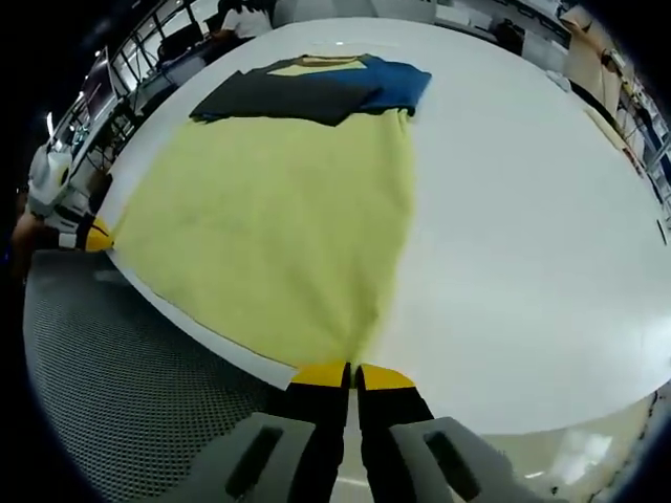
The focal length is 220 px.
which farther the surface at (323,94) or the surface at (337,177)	The surface at (323,94).
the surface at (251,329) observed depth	5.1 in.
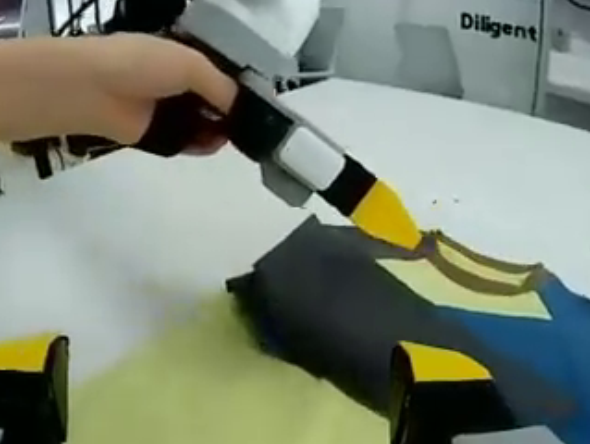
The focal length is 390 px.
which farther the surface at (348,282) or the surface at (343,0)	The surface at (343,0).
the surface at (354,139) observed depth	25.6 in.
